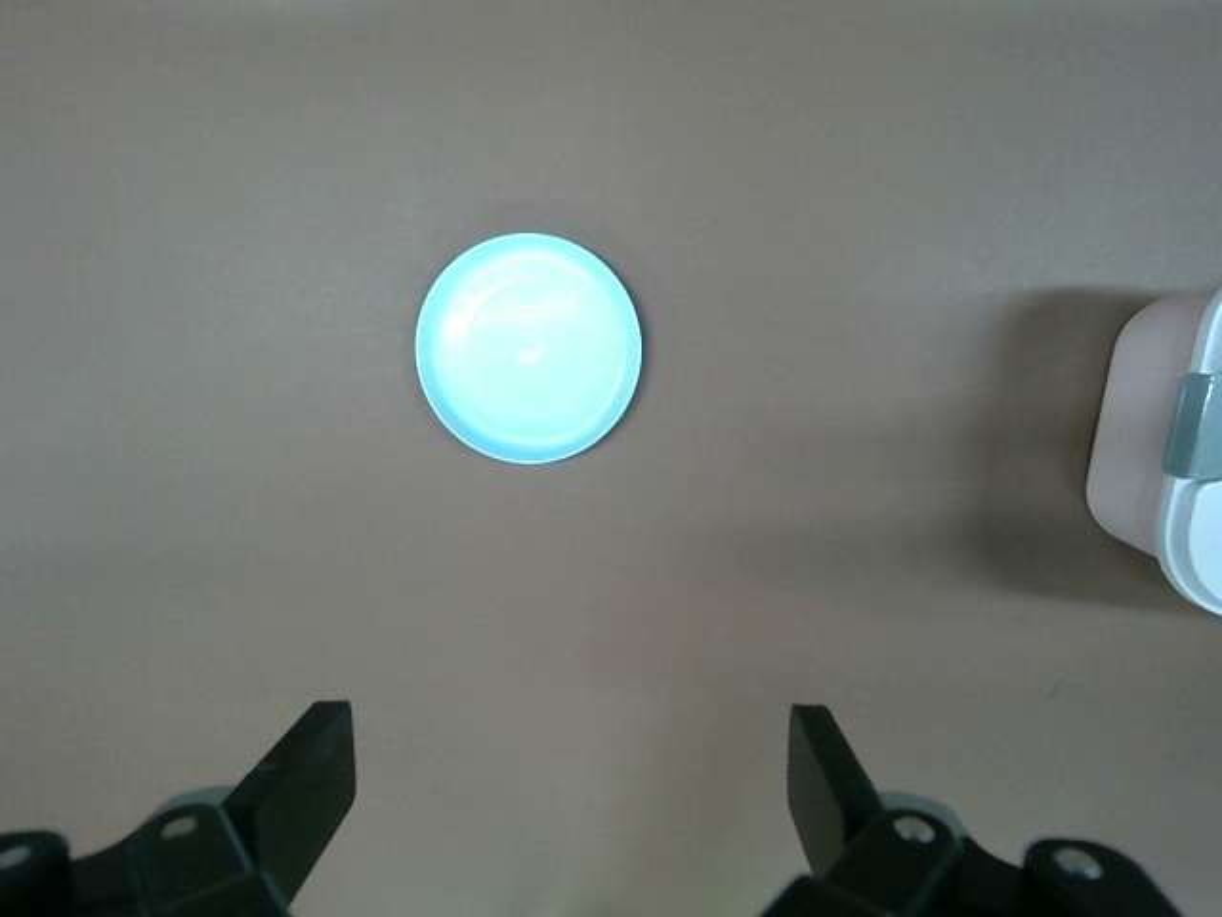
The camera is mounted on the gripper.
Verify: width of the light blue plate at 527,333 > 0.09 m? Yep
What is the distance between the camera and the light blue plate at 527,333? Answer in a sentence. That's 0.609 m.
